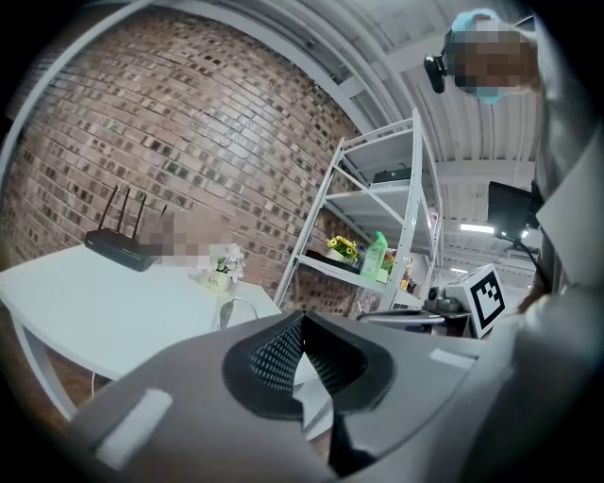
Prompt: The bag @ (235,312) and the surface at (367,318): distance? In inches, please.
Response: 14.9 inches

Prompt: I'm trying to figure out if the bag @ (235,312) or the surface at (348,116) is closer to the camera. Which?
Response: the bag @ (235,312)

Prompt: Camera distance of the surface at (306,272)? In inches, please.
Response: 39.1 inches

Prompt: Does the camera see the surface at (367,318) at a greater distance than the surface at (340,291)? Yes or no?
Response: no

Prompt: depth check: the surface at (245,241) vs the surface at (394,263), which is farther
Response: the surface at (245,241)

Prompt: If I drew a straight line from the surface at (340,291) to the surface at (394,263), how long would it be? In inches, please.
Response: 36.2 inches

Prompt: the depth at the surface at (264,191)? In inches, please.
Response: 30.0 inches

